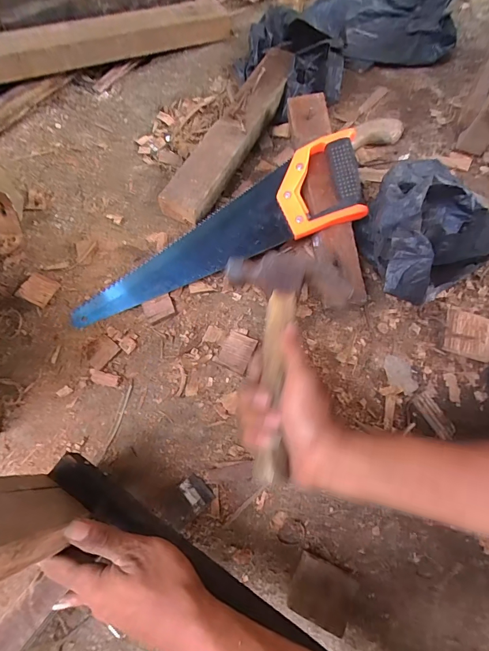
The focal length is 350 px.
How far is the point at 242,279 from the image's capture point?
0.374 m

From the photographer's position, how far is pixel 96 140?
1.838 feet

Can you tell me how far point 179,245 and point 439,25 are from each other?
0.627 metres

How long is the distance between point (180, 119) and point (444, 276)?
0.486m

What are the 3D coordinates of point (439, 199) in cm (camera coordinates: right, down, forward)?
(27.2, -17.7, 49.2)

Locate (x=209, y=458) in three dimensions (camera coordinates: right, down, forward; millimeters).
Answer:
(-40, 154, 408)

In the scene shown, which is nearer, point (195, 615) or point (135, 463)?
point (195, 615)

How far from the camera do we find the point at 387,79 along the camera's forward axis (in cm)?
60.4

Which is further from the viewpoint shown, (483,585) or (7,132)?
(7,132)

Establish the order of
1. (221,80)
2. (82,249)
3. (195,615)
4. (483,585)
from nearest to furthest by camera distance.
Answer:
(195,615)
(483,585)
(82,249)
(221,80)

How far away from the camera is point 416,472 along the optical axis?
26.4 cm

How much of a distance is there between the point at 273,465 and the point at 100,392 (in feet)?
0.819

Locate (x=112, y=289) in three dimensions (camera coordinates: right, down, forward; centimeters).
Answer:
(-17.6, -4.8, 47.0)

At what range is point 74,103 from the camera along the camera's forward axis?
59.6cm

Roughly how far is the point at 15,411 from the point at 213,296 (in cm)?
27.5

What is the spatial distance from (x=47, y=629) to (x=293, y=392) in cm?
35.2

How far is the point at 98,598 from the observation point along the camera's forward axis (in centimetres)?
26.8

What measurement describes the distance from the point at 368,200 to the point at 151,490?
20.15 inches

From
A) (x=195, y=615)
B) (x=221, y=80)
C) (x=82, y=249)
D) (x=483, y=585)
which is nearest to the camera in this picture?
(x=195, y=615)

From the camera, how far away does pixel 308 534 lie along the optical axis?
38.1cm

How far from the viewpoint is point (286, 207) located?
467 millimetres

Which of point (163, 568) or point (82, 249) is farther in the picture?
point (82, 249)

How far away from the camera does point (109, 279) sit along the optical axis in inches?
18.84
